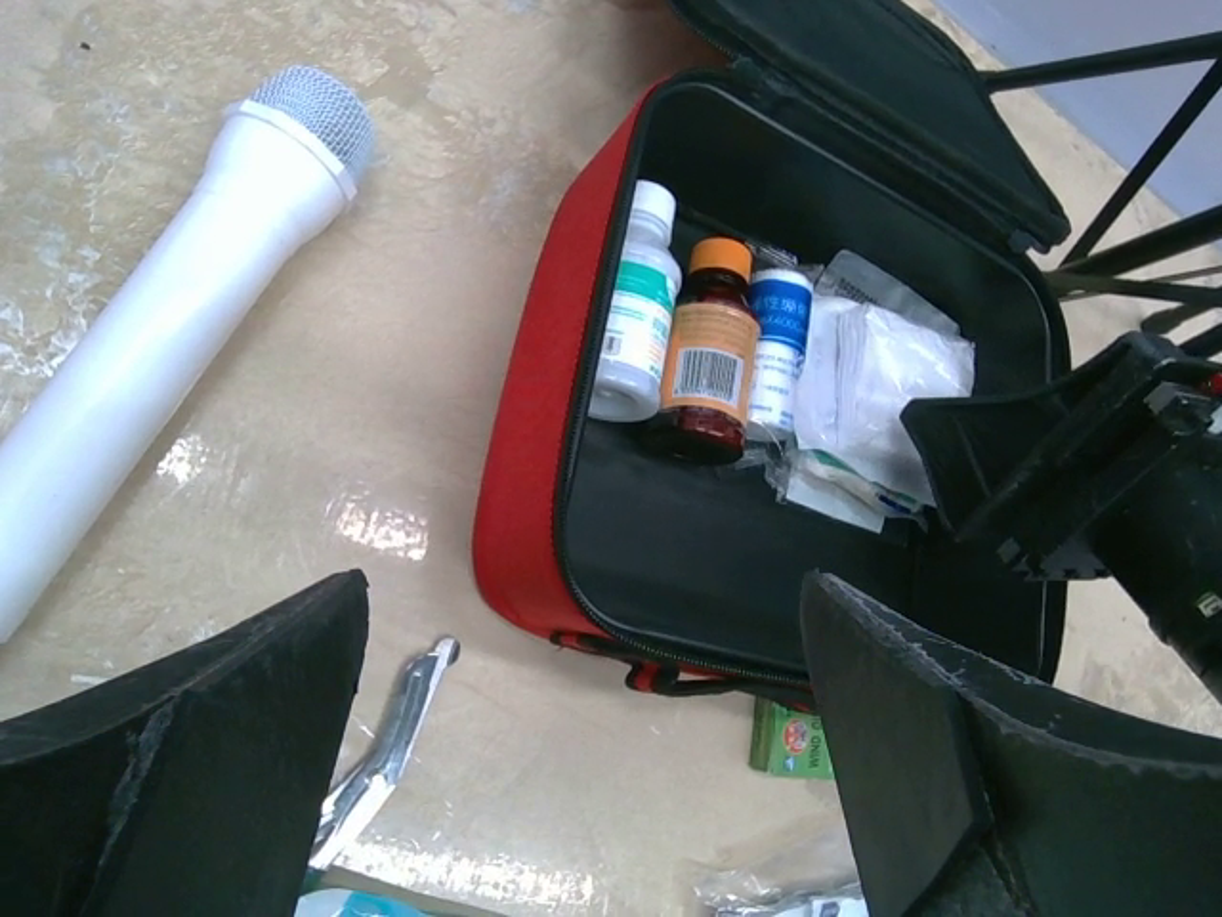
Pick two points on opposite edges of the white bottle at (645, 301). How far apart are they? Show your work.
Physical size ≈ 10.4 cm
Endpoints: (621, 421), (668, 191)
Size in pixels = √((668 - 621)² + (421 - 191)²) = 235 px
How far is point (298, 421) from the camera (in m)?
0.279
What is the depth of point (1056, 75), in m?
0.451
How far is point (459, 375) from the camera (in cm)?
31.1
